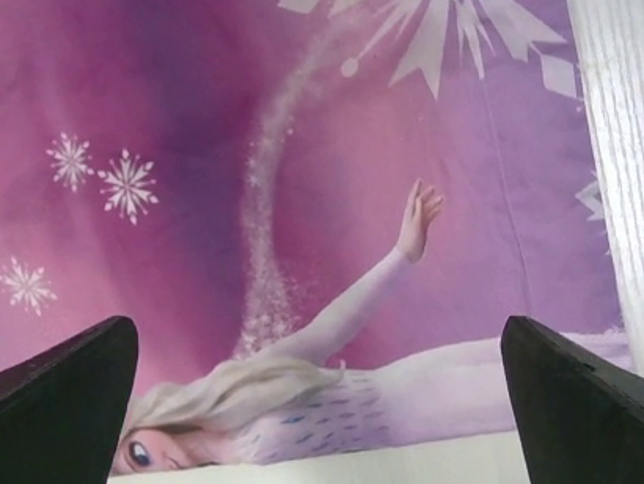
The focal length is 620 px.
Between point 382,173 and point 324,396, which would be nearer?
point 382,173

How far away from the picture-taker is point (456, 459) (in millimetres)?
395

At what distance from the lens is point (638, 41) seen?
0.296 metres

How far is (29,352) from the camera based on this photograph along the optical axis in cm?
44.4

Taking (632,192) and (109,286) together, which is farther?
(109,286)

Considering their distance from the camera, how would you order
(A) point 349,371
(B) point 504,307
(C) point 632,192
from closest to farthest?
1. (C) point 632,192
2. (B) point 504,307
3. (A) point 349,371

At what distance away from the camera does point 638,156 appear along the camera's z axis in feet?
1.024

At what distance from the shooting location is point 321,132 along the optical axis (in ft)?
1.129

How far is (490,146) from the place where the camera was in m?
0.326

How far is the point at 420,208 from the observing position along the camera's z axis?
346 millimetres

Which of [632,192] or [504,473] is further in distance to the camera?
[504,473]

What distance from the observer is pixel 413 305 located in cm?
36.6

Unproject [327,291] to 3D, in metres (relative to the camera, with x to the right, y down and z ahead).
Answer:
(0.004, 0.030, 0.376)

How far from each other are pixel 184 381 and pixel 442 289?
18.8 centimetres

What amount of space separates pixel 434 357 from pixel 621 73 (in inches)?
7.40

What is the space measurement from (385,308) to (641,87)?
0.182 metres

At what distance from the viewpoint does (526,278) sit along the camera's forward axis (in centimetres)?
34.3

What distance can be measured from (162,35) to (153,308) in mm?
172

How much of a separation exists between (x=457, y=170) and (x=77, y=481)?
26.3 cm

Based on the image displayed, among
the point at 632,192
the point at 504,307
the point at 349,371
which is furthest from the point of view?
the point at 349,371

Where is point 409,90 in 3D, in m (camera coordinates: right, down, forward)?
(0.046, -0.081, 0.326)

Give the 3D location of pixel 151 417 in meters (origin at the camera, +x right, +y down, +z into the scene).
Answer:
(-0.120, 0.124, 0.436)

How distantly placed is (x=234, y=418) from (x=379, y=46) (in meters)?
0.257
